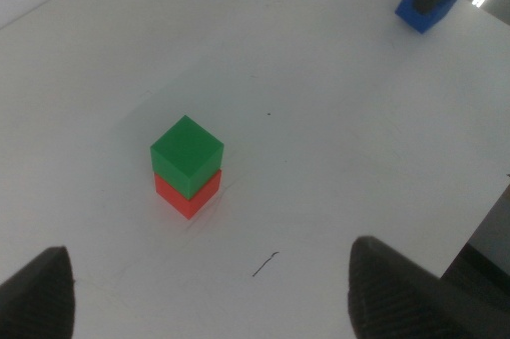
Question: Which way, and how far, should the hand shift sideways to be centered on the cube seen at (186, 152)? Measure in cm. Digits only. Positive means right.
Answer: -1.5

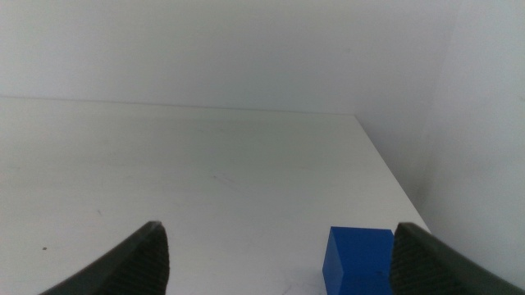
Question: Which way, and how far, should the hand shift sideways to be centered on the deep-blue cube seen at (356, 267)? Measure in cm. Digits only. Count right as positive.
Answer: +5.9

